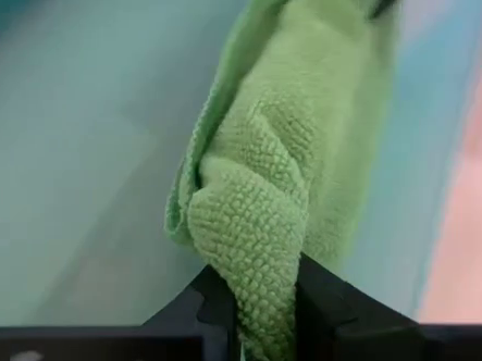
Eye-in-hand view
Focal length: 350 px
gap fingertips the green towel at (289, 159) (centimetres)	3.3
